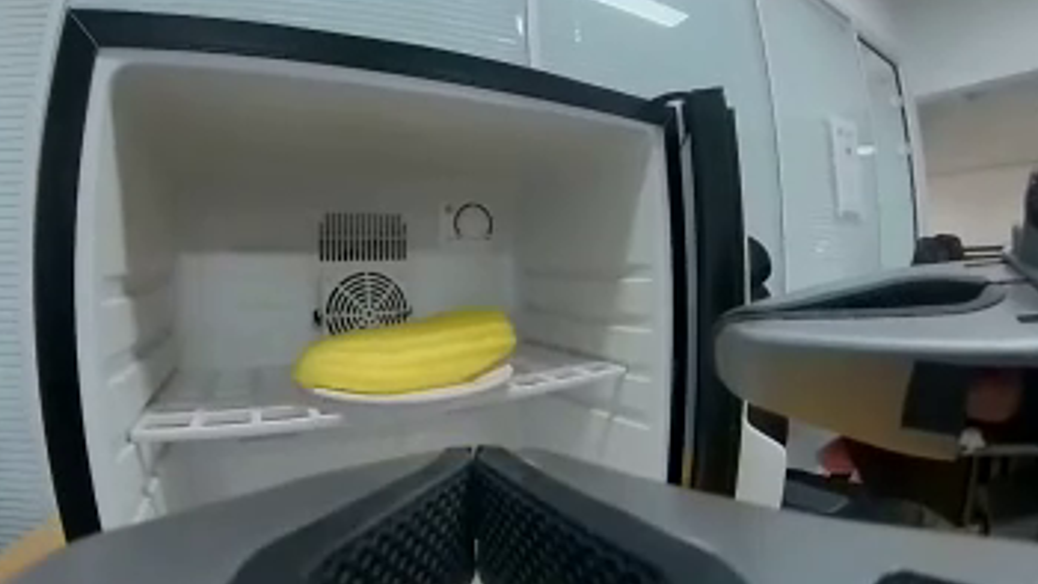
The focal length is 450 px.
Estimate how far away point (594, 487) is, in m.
0.083
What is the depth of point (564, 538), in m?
0.073
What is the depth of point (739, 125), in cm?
133.3
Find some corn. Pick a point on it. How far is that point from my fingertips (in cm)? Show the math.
Where the fingertips would meet: pixel (505, 440), depth ≈ 11.0 cm
Corn: pixel (452, 348), depth ≈ 27.9 cm
Forward = object depth − fingertip depth = 27.9 − 11.0 = 16.9 cm
Right of the fingertips ≈ -2.2 cm
Down from the fingertips ≈ 1.9 cm
Distance = √(forward² + right² + down²) = √(16.9² + (-2.2)² + 1.9²) = 17.1 cm
